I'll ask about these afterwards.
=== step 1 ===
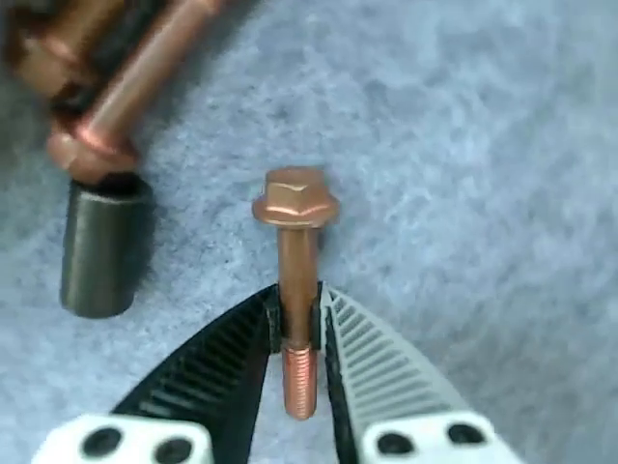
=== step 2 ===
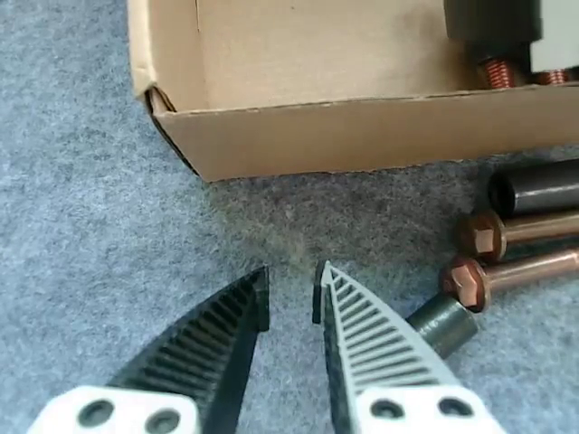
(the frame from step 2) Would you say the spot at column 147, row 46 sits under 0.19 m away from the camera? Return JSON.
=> {"result": true}
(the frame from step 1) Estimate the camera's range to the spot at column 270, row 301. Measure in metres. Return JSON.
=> {"result_m": 0.111}
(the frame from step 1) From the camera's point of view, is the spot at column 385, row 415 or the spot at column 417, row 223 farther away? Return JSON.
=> {"result": "spot at column 417, row 223"}
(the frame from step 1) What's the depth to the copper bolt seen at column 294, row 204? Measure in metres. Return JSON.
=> {"result_m": 0.094}
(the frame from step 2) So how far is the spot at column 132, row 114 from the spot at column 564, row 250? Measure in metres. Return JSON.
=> {"result_m": 0.166}
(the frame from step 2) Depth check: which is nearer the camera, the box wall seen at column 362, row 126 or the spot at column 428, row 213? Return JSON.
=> {"result": "box wall seen at column 362, row 126"}
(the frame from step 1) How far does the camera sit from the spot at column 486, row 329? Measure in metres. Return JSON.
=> {"result_m": 0.122}
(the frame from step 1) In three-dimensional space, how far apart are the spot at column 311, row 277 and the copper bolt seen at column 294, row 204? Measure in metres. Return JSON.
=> {"result_m": 0.023}
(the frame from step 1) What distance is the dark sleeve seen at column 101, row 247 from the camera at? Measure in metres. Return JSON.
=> {"result_m": 0.097}
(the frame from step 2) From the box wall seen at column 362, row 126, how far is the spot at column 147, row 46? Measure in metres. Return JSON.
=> {"result_m": 0.057}
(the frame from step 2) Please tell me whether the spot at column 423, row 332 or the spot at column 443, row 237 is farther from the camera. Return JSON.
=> {"result": "spot at column 443, row 237"}
